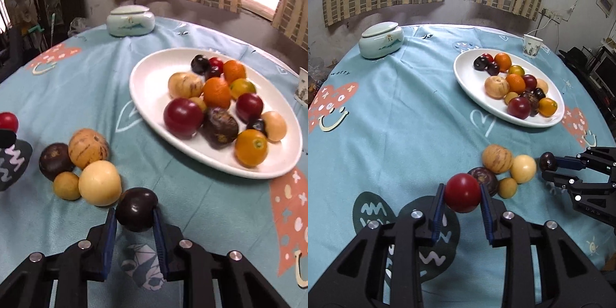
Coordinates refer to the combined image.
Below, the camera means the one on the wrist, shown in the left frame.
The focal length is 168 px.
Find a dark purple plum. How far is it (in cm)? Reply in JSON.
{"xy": [137, 205], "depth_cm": 11.5}
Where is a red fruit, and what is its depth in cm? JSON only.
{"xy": [5, 121], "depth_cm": 11.2}
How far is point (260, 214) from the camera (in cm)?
13.1
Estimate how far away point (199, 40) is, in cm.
32.3
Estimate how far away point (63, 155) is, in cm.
15.7
